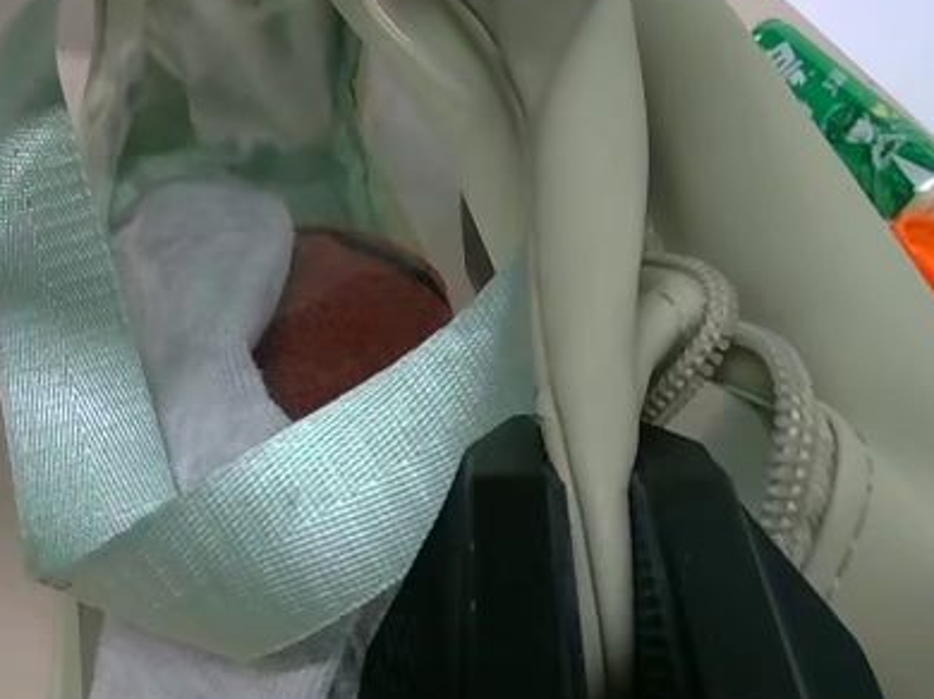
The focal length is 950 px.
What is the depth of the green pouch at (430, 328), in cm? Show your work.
Real size ≈ 11.9 cm
Edges: (2, 378), (913, 273)
Size in pixels = √((913 - 2)² + (378 - 273)²) = 917 px
Depth = focal length · real size / size in pixels = 950 · 11.9 / 917 = 12.3 cm
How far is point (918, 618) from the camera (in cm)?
8.9
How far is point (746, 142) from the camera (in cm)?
11.2
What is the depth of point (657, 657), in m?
0.066
